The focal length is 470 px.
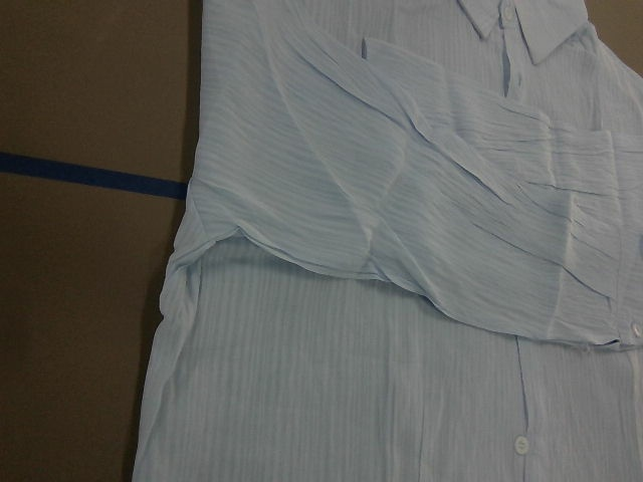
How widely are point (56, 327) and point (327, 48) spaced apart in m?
0.243

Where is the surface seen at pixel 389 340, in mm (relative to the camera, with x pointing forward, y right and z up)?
(303, 44, -63)

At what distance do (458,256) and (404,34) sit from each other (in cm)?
17.7

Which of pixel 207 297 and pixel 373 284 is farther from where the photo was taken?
pixel 373 284

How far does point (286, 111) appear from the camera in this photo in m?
0.303

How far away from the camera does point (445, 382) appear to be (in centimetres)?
31.8

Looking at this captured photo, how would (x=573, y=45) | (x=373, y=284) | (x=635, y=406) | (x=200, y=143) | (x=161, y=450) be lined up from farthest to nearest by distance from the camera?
1. (x=573, y=45)
2. (x=635, y=406)
3. (x=373, y=284)
4. (x=200, y=143)
5. (x=161, y=450)

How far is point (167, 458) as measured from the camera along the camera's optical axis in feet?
0.761

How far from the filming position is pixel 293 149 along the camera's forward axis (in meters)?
0.300

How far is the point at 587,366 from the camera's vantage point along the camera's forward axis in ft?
1.266

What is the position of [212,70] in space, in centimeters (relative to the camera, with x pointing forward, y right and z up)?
(28.4, -6.7, 10.5)

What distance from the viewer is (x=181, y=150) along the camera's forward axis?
10.54 inches

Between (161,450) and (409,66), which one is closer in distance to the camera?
(161,450)

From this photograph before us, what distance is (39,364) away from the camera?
0.712 feet

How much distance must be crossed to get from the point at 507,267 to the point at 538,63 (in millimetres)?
207

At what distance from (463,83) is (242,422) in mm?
306

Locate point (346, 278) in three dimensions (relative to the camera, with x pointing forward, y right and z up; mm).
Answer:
(298, 15, -22)

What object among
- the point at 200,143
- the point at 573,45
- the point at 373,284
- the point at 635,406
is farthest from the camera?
the point at 573,45

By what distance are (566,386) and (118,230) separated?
0.347 meters

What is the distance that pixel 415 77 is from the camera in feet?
1.178

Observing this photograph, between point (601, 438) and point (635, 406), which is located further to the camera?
point (635, 406)

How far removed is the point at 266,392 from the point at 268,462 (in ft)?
0.121

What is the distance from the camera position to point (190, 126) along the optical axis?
0.273 metres
